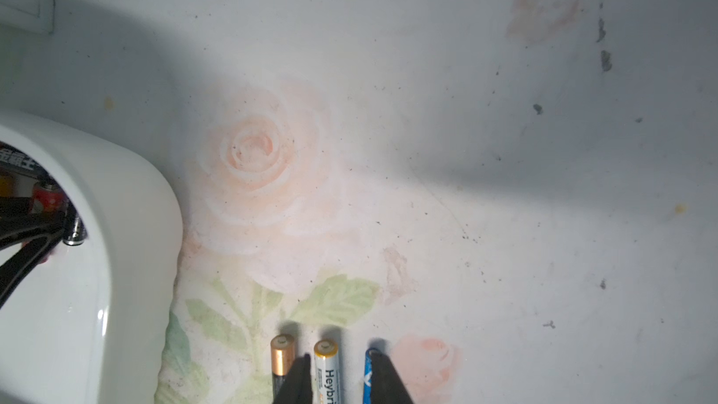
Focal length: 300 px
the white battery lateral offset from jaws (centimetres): left: 0.3
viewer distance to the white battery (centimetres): 16.9
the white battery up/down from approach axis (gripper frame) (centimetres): down: 7.5
